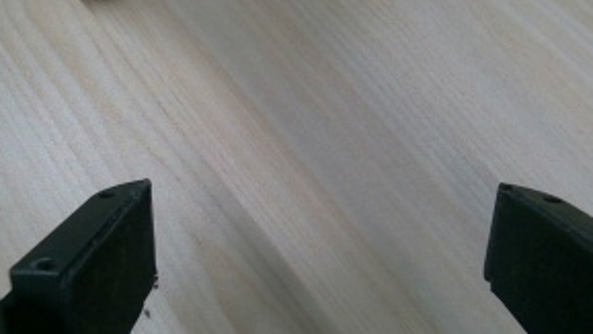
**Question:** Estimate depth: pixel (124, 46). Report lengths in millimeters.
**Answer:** It's roughly 147mm from the lens.

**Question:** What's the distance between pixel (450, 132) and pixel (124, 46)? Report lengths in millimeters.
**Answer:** 110mm

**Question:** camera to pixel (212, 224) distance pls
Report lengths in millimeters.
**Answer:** Pixel (212, 224) sits about 135mm away.

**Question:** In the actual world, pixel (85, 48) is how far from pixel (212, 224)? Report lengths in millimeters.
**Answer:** Roughly 74mm in a straight line.

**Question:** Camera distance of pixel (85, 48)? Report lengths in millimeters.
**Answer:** About 147mm from the camera.

